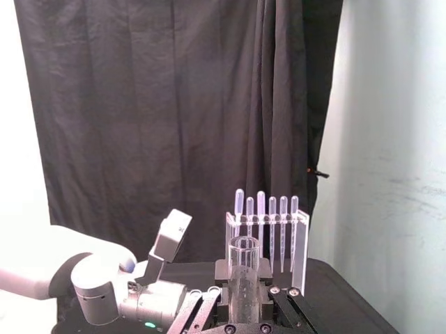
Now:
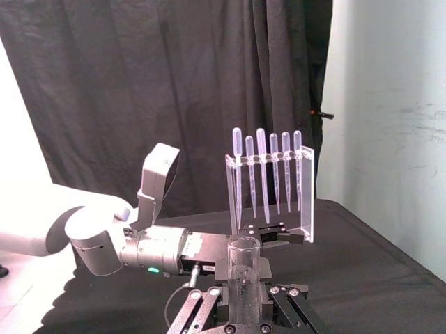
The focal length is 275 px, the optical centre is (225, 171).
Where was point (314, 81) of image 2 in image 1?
[312, 142]
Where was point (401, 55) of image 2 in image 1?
[392, 130]
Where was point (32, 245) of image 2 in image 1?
[34, 288]
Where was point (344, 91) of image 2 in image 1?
[339, 153]
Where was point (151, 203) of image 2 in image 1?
[160, 263]
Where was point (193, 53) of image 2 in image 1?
[202, 104]
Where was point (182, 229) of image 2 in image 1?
[182, 286]
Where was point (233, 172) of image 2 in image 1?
[233, 230]
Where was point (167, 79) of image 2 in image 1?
[175, 125]
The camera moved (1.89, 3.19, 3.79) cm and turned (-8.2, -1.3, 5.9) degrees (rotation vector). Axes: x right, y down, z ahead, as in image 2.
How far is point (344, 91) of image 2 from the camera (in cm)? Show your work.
Same point in image 1: (339, 153)
Lens distortion: small
Without the rotation = (339, 153) rotated by (8.2, 1.3, -5.9) degrees = (345, 100)
Disparity in y = 100 − 91 = 9 px, too small to triangulate
Estimated depth ≈ 114.2 cm
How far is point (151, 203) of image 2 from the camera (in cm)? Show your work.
Same point in image 1: (160, 263)
Lens distortion: small
Without the rotation = (160, 263) rotated by (8.2, 1.3, -5.9) degrees = (176, 226)
Disparity in x = 176 − 151 = 25 px
Pixels from centre = 176 − 225 = -49 px
Depth = (focal length × move right − pixels from centre × move ahead) ÷ disparity = (275 × 1.89 − (-49) × 3.79) ÷ 25 = (519.75 − (-185.71)) ÷ 25 = 705.46 ÷ 25 = 28.2 cm
